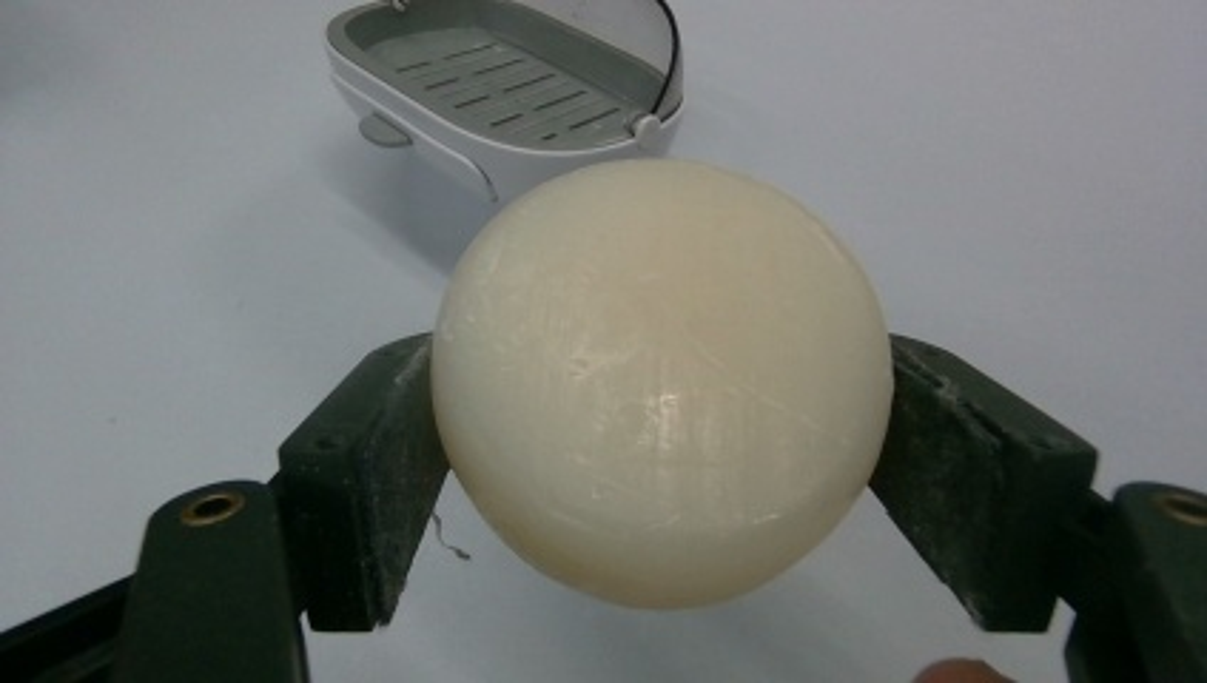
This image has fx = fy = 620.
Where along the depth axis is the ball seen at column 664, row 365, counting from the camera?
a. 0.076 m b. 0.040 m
a.
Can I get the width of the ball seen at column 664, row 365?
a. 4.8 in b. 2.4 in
b.
